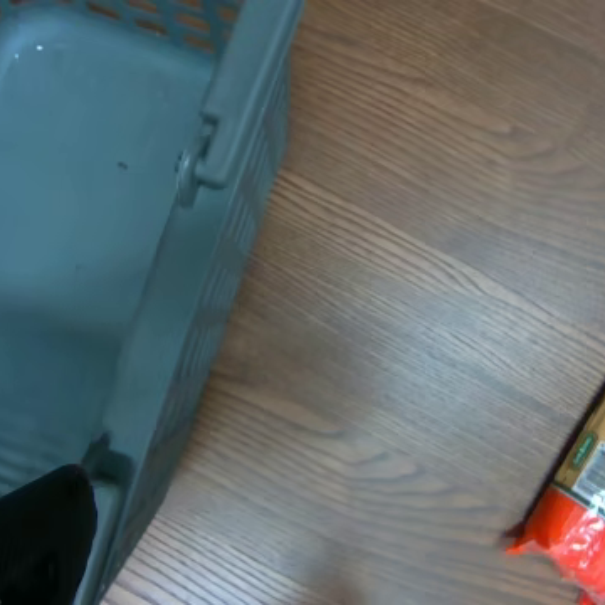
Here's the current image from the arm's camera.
- vertical gripper jog to the basket seen at <59, 128> in wrist frame (mm; positive means up): 11
- sideways alignment to the basket seen at <59, 128> (mm; positive means right): -242
- forward distance from the fingertips along the gripper's axis to the basket seen at <59, 128> (mm): 362
